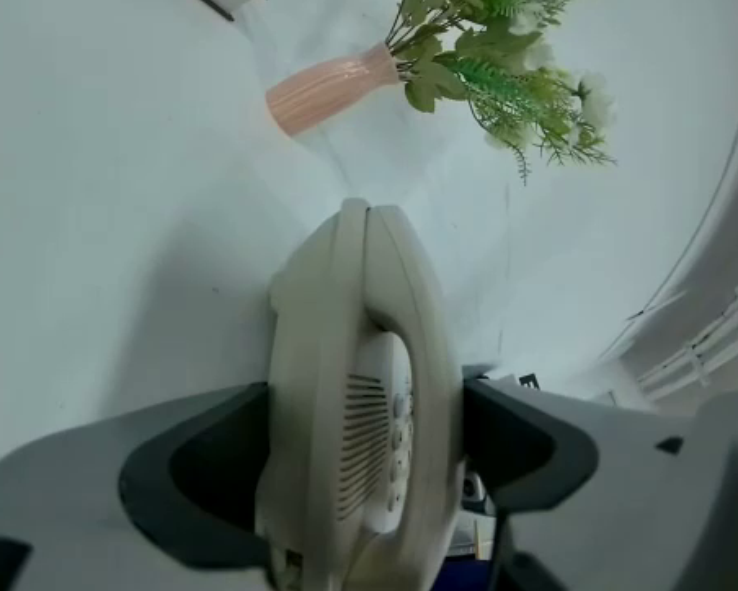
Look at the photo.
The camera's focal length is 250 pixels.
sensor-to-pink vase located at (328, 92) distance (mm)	186
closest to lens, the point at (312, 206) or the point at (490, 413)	point at (490, 413)
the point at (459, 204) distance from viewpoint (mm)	491
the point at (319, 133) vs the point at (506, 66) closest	point at (506, 66)
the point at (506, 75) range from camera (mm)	143
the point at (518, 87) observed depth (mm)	144
